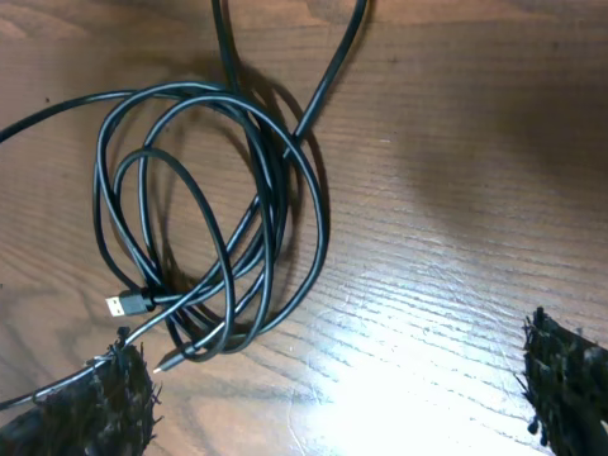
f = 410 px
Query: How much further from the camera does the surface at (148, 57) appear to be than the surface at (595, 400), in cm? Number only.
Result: 18.4
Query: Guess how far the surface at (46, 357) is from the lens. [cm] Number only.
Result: 31.7
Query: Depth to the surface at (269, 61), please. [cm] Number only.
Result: 21.0
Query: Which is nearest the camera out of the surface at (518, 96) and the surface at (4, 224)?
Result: surface at (518, 96)
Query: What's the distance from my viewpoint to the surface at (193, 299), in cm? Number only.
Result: 22.3
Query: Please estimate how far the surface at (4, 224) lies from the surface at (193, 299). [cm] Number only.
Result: 21.6
